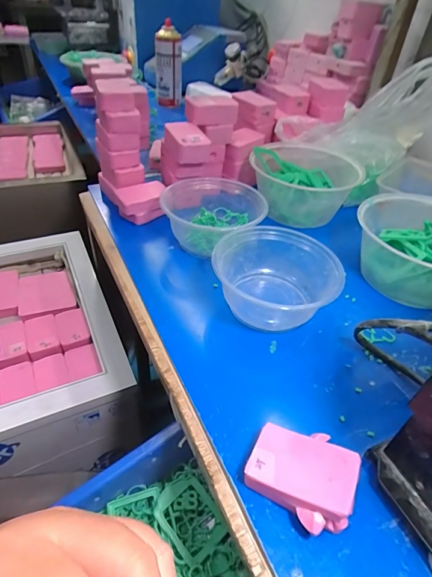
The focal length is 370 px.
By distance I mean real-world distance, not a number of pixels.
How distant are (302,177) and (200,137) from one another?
159 mm

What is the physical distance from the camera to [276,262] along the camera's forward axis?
1.454 feet

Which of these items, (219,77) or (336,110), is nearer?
(336,110)

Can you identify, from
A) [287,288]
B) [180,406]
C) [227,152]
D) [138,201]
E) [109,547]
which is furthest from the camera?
[227,152]

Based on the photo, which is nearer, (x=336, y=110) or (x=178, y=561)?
(x=178, y=561)

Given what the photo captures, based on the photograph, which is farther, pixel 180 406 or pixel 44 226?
pixel 44 226

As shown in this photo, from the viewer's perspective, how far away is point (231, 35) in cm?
99.2

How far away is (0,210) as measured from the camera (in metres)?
0.735

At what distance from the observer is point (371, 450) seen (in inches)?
11.26

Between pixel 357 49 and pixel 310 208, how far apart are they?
20.66 inches

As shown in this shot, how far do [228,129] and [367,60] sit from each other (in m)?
0.489

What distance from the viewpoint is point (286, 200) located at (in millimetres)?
537

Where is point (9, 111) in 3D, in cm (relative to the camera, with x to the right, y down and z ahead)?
(-68.0, -58.5, 120.8)

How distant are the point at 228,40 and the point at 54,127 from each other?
541 mm

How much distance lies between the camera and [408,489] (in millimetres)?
262

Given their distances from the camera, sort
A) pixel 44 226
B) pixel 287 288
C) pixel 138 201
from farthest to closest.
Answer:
pixel 44 226 > pixel 138 201 > pixel 287 288

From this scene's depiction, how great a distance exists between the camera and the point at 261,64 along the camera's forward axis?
1.151 metres

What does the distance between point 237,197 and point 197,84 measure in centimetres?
68.3

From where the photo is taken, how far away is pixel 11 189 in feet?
2.435

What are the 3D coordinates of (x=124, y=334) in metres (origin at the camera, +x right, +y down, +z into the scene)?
(-0.290, 0.146, 1.158)

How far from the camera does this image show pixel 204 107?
51.1cm

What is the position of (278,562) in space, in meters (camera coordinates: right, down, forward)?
(0.041, 0.177, 0.236)

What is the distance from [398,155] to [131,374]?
20.35 inches
